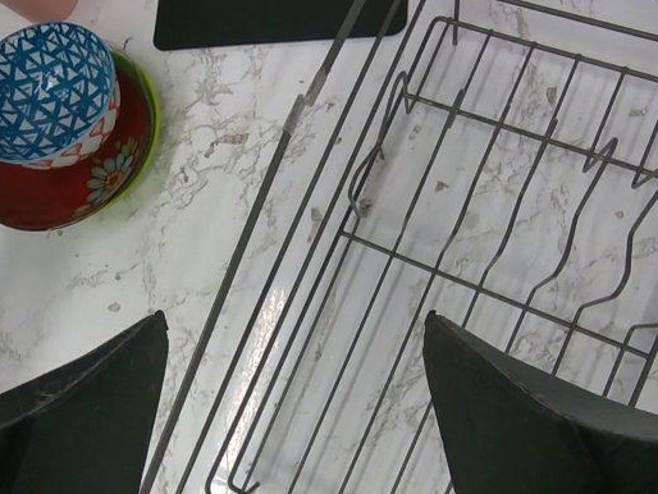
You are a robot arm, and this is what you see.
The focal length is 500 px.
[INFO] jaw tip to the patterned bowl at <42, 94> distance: 323 millimeters.
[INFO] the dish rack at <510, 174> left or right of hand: Right.
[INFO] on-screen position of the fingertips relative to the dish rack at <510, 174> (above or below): Below.
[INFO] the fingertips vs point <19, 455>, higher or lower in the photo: Higher.
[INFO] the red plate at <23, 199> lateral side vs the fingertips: Left.
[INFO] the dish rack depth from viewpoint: 351 millimeters.
